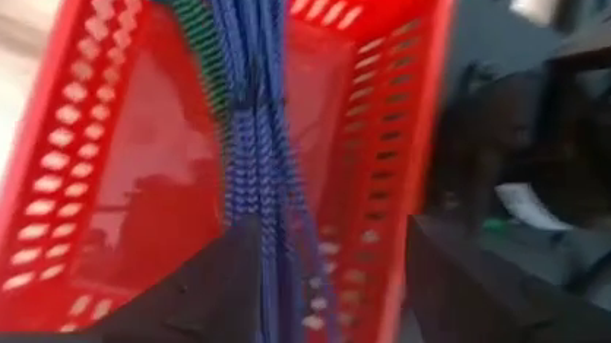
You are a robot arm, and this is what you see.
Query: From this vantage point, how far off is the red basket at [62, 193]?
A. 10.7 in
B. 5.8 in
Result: B. 5.8 in
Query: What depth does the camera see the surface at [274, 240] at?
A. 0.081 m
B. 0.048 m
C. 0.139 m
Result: C. 0.139 m
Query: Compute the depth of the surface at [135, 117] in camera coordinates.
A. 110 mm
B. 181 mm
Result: B. 181 mm
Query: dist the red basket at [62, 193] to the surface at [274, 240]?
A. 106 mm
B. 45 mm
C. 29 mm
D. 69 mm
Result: D. 69 mm
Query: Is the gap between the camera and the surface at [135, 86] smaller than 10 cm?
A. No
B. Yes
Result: A. No
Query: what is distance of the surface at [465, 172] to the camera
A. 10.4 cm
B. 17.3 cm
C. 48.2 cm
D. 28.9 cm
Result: B. 17.3 cm
